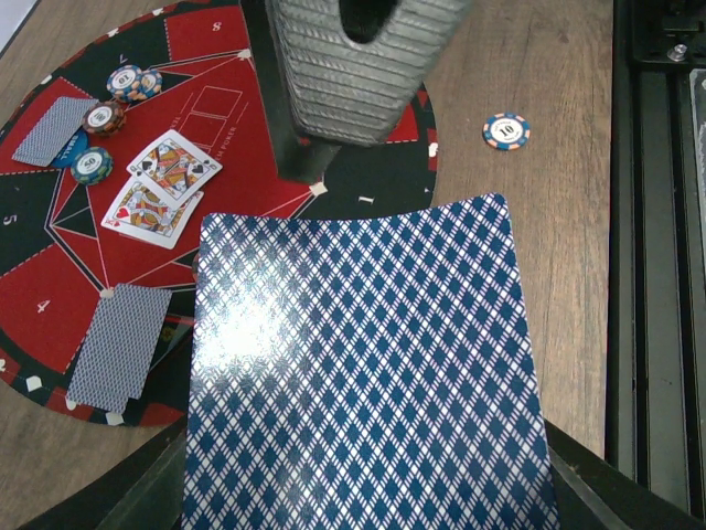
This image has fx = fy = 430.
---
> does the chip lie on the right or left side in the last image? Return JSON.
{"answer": "right"}
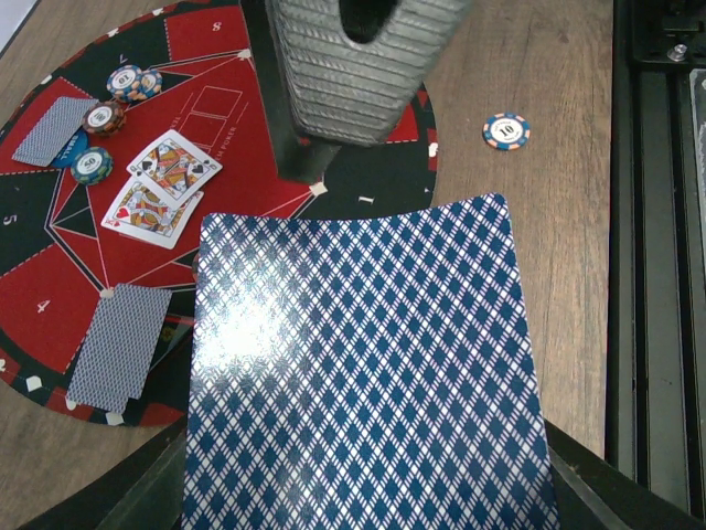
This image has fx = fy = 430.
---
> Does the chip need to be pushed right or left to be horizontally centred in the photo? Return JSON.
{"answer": "left"}
